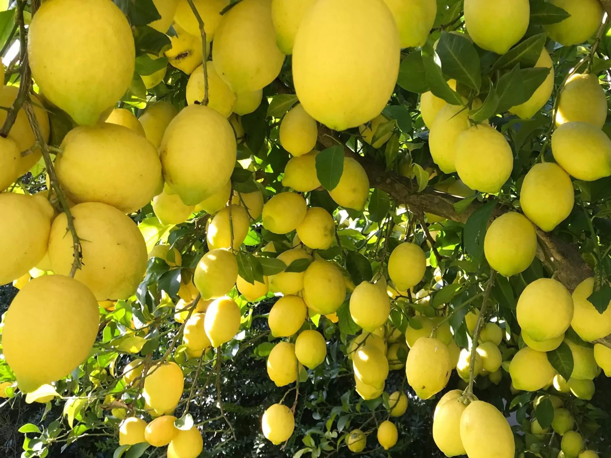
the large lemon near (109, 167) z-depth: 65.4cm
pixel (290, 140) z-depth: 103.1cm
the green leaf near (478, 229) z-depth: 96.6cm
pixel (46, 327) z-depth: 59.3cm
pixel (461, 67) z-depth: 75.4cm
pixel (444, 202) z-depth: 115.8cm
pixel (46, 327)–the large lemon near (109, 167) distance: 14.6cm
